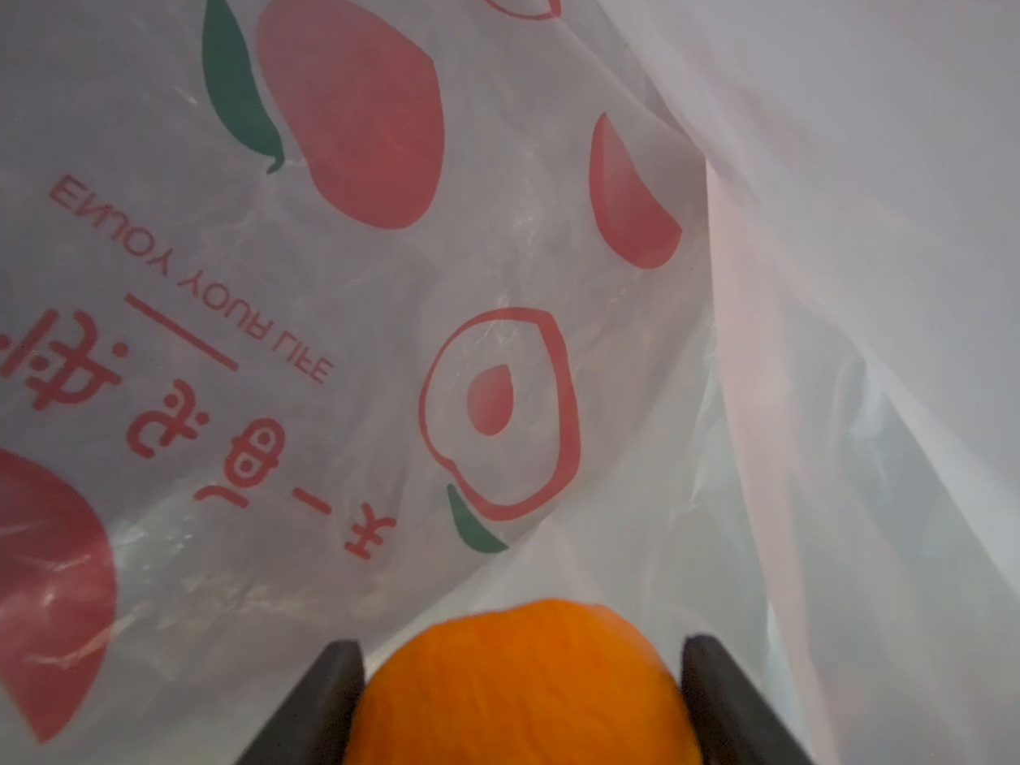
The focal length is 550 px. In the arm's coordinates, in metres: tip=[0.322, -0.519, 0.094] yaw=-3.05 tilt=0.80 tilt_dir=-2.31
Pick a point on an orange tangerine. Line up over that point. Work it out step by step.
Orange tangerine: at (522, 724)
Spot straight below the gripper: (505, 672)
Gap right in the image ≈ -0.014 m, ignoring height (the point only appears right of the landing spot because of the viewpoint)
Gap up in the image ≈ 0.005 m, ignoring height (the point only appears below the landing spot because of the viewpoint)
Image right, in the arm's axes = (cos(yaw), sin(yaw)) = (cos(-3.05), sin(-3.05)) = (-0.996, -0.091)
Image up, in the arm's axes = (-sin(yaw), cos(yaw)) = (0.091, -0.996)
Move = gap right × image right + gap up × image up = -0.014 × (-0.996, -0.091) + 0.005 × (0.091, -0.996) = (0.014, -0.004) m
New position = tip + move = (0.322, -0.519) + (0.014, -0.004) = (0.336, -0.523) m
Distance to move = √(0.014² + (-0.004)²) = 0.015 m
Already lined up (within 0.02 m)? 0.015 < 0.02, so yes
